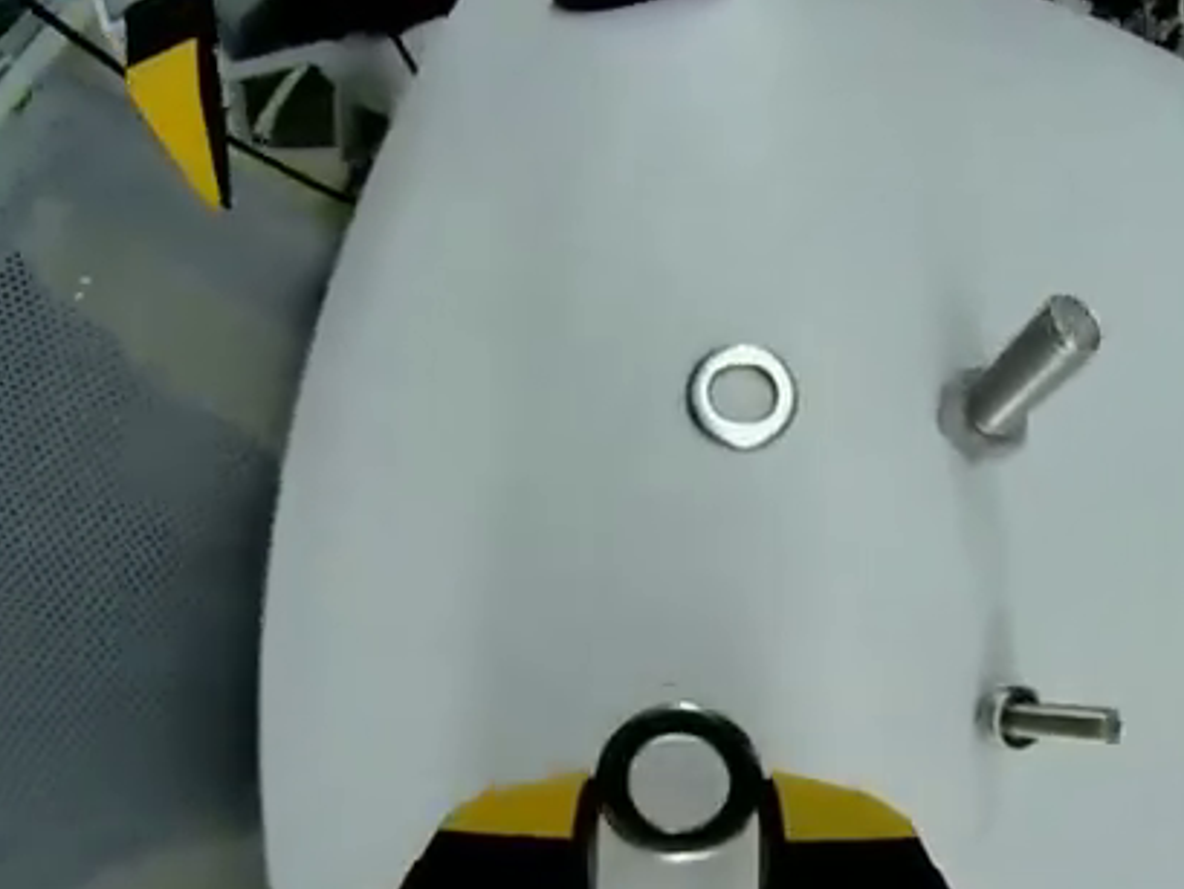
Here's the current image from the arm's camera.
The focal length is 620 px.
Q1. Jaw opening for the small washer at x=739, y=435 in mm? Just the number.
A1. 33

